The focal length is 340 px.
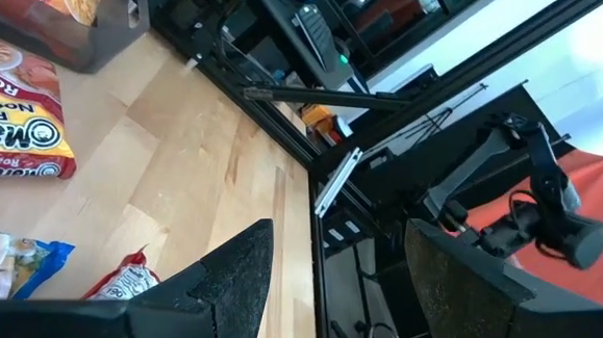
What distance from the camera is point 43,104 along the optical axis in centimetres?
25.4

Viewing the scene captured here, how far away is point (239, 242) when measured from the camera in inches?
3.37

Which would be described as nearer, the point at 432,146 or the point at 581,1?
the point at 581,1

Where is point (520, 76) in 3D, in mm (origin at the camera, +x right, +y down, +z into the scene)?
(1954, -828, 2960)

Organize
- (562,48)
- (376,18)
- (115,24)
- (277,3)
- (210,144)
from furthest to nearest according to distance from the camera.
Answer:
(376,18) → (562,48) → (277,3) → (210,144) → (115,24)

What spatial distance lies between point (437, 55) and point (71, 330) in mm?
3707

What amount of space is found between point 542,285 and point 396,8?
12.516ft

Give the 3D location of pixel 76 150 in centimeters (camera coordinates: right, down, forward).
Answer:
(-19.9, -1.7, 30.0)

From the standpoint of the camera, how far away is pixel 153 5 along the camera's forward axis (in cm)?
49.2

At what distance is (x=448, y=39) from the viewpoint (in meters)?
3.269

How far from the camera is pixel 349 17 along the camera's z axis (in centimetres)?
350.0

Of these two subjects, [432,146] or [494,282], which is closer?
[494,282]

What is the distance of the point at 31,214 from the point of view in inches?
9.60

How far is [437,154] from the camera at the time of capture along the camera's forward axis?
3068 millimetres

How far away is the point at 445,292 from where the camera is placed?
0.262ft

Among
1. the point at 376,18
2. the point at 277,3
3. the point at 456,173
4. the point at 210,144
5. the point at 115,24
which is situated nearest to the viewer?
the point at 115,24

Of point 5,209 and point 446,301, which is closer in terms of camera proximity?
point 446,301

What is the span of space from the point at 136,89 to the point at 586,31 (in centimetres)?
363.6

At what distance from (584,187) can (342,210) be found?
2219 mm

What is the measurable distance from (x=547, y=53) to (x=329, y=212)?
3.153m

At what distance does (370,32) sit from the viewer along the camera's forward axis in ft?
11.391

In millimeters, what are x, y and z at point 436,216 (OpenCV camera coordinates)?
(314, 111, 773)

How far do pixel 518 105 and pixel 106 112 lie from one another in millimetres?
3177
